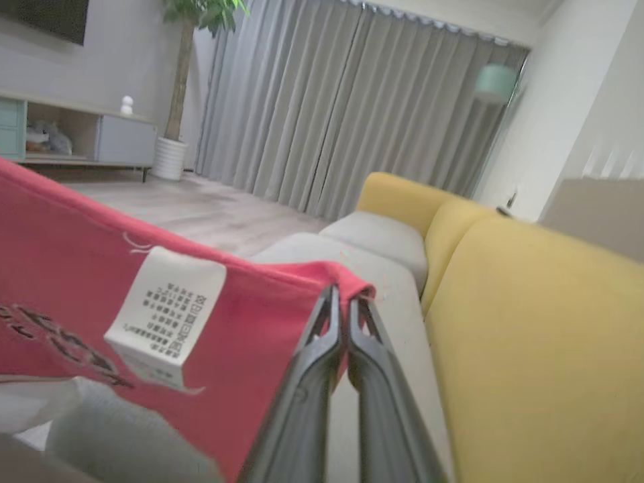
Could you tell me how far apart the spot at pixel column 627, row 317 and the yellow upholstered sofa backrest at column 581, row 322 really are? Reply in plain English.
distance from the spot at pixel column 627, row 317 to the yellow upholstered sofa backrest at column 581, row 322 is roughly 0.05 metres
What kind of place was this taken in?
It looks like a living room in a home.
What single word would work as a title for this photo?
Laundry
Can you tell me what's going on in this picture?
A gripper is holding a piece of red fabric with a white care label above a sofa in a room with long grey curtains.
